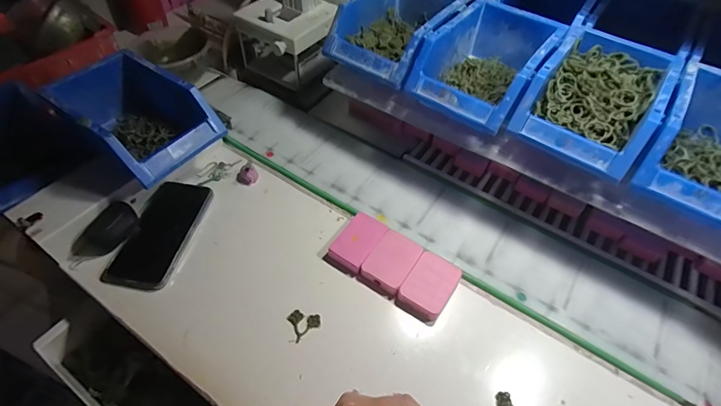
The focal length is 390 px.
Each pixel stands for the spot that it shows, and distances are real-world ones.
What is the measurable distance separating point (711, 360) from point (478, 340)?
0.243 metres

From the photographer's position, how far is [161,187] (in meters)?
0.520

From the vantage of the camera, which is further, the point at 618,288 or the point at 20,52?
the point at 20,52

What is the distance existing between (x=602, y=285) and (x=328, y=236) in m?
0.328

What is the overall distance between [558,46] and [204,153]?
47.9 cm

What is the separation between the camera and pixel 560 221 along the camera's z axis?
20.91 inches

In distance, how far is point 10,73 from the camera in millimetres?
563

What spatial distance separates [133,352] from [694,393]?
0.610 m

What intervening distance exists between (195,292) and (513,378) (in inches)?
13.86

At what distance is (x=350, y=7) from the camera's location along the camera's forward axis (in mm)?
507

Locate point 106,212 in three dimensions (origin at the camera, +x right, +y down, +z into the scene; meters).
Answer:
(-0.306, 0.011, 0.471)

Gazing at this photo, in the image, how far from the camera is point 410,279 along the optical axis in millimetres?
446

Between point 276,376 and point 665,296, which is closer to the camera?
point 276,376

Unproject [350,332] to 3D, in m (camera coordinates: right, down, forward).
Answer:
(-0.011, 0.138, 0.418)

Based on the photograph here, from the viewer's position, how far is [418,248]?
1.531ft

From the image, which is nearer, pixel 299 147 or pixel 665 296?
pixel 665 296

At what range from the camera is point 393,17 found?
22.85 inches

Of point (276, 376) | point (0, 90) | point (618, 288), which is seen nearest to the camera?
point (276, 376)

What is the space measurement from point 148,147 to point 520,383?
0.513m

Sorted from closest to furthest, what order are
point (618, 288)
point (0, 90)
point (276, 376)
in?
point (276, 376) → point (618, 288) → point (0, 90)

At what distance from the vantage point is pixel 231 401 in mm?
373

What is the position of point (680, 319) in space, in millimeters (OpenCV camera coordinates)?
(358, 130, 438)

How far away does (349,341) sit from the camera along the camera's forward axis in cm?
41.1
